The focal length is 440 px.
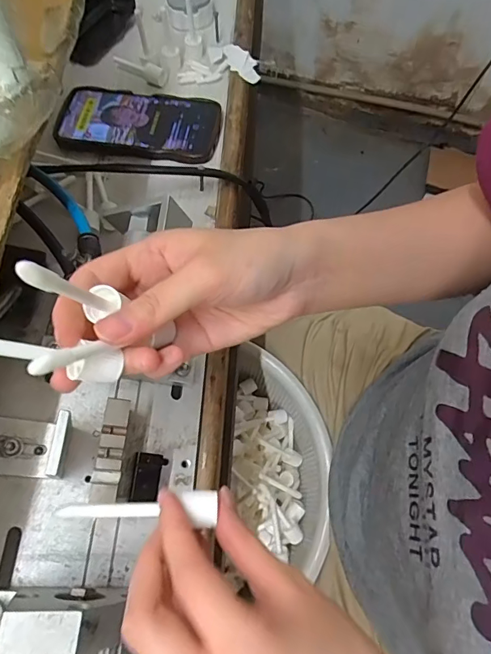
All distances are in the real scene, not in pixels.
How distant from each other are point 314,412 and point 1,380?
344 millimetres

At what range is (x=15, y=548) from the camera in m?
0.272

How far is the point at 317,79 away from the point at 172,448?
1.487 meters

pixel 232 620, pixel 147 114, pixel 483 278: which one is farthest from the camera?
pixel 147 114

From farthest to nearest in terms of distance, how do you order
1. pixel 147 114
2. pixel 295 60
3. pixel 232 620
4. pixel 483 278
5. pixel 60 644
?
pixel 295 60 > pixel 147 114 > pixel 483 278 > pixel 60 644 > pixel 232 620

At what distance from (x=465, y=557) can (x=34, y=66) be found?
378 mm

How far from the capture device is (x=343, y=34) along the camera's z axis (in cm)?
129.3

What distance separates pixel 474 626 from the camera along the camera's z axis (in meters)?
0.199

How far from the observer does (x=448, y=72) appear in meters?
1.258

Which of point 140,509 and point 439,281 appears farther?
point 439,281

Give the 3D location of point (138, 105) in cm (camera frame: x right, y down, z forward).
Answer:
(-11.5, -24.0, 47.6)

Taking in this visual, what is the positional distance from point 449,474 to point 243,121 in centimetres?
40.4

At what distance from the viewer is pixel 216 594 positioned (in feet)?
0.597

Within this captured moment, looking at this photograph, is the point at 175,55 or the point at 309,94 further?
the point at 309,94

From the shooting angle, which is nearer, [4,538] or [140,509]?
[140,509]

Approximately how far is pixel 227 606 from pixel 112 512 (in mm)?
77

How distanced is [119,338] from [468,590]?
7.80 inches

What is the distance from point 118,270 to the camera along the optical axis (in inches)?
8.88

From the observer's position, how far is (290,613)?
18.4cm

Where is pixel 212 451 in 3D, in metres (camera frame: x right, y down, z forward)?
(-0.025, 0.095, 0.336)

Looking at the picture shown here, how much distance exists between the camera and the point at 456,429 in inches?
9.10

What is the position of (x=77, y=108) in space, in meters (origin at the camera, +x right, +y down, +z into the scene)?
(-0.181, -0.235, 0.474)

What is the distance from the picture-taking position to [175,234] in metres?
0.231
